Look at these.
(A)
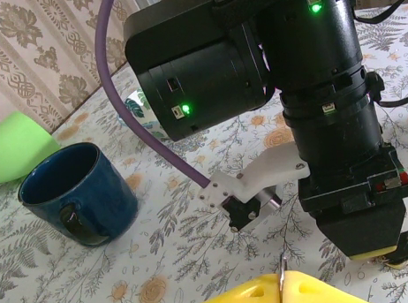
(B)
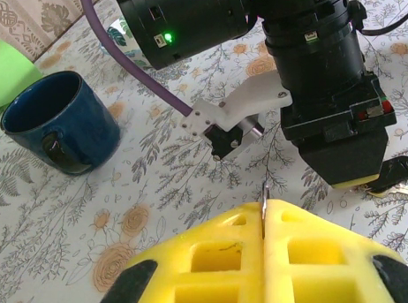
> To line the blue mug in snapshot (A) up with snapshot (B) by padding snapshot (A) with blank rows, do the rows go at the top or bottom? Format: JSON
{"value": "bottom"}
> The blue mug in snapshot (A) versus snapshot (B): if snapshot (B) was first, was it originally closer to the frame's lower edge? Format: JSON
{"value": "no"}
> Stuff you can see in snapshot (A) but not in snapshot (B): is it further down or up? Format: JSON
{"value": "up"}
